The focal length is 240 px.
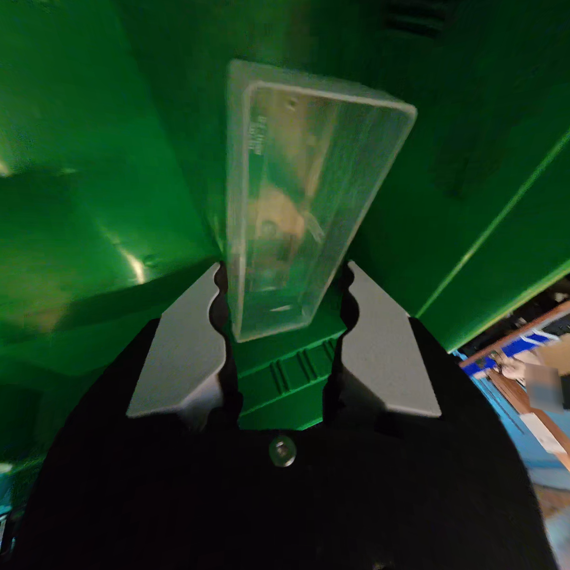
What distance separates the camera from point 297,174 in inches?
4.85

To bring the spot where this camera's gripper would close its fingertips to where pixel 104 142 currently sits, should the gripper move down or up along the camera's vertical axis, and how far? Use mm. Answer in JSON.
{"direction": "up", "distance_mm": 39}

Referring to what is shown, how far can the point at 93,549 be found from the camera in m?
0.038

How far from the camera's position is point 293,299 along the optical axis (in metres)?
0.167

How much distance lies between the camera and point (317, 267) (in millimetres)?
147

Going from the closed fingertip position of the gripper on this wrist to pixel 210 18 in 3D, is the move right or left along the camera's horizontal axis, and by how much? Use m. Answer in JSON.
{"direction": "left", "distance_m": 0.025}

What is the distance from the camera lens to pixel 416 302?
147 millimetres

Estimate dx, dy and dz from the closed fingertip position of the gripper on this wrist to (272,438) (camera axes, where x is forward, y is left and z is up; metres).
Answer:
(-0.101, 0.003, -0.048)

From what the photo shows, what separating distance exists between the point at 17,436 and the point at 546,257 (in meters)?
0.303

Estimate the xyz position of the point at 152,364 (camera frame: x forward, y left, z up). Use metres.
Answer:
(0.072, 0.040, -0.024)

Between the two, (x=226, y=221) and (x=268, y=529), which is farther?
(x=226, y=221)

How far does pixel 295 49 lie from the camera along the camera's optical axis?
0.090m

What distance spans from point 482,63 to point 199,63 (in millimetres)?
92

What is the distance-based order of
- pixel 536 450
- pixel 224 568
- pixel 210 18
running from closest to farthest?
pixel 224 568 → pixel 210 18 → pixel 536 450

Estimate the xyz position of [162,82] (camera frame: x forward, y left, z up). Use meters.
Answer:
(0.084, 0.043, 0.071)

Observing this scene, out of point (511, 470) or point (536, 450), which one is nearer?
point (511, 470)

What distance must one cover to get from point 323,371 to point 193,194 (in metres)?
0.151

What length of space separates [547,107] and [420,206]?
51 millimetres

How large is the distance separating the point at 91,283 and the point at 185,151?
3.65 inches

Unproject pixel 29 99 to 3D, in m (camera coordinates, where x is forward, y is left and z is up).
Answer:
(0.076, 0.081, 0.059)

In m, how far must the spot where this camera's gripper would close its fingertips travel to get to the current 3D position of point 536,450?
6.941

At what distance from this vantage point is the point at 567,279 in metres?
1.576

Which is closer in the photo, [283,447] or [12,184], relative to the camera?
[283,447]

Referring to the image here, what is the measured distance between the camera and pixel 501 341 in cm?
179.7

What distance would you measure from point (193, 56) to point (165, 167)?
0.041m

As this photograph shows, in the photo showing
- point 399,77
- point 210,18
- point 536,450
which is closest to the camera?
point 210,18

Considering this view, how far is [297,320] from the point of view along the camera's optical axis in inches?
6.51
